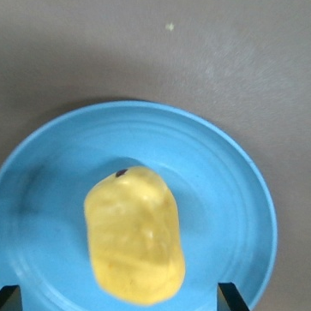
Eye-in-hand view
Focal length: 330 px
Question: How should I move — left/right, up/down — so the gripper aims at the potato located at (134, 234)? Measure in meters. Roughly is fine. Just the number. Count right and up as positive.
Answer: 0.01, 0.02

